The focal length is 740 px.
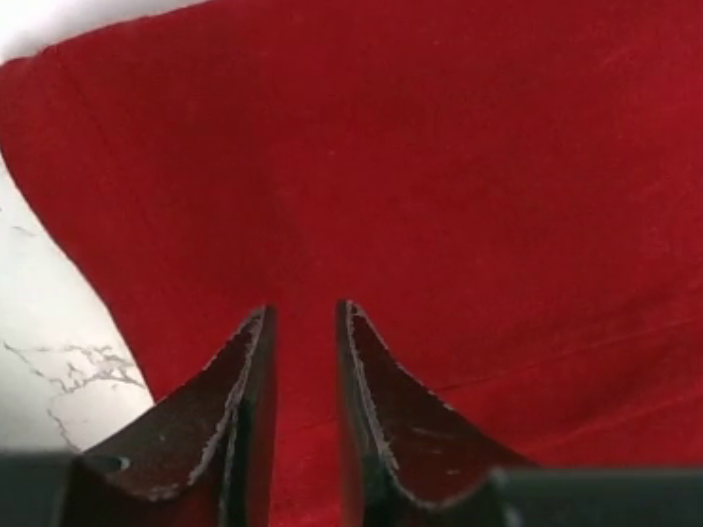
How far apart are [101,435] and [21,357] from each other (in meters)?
0.030

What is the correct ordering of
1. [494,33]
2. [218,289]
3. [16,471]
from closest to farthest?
[16,471] → [494,33] → [218,289]

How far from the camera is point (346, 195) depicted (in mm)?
178

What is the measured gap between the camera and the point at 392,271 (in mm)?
183

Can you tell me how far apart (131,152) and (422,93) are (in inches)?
2.79

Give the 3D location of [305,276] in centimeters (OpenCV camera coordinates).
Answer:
(-1.2, 0.3, 18.5)

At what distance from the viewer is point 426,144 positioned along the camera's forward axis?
173 millimetres

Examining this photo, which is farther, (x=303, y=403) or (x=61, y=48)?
(x=303, y=403)

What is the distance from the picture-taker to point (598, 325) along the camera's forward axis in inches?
7.31

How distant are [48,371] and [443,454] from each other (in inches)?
5.94

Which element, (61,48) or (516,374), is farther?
(516,374)

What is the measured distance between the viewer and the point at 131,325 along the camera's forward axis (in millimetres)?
192

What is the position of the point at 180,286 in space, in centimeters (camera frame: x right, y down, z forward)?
(-4.4, 0.6, 18.7)

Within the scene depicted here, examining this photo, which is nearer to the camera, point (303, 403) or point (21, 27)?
point (21, 27)

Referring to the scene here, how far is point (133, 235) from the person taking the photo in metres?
0.183

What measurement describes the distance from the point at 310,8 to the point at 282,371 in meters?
0.090

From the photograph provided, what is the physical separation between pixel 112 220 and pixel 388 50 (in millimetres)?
79

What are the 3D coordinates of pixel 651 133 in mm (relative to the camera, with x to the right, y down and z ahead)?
(67, -29, 168)

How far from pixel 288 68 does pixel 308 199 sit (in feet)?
0.103

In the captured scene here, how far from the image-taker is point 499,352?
189mm

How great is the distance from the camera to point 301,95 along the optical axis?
0.171 m

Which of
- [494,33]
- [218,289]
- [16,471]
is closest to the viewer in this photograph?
[16,471]

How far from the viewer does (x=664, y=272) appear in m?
0.180
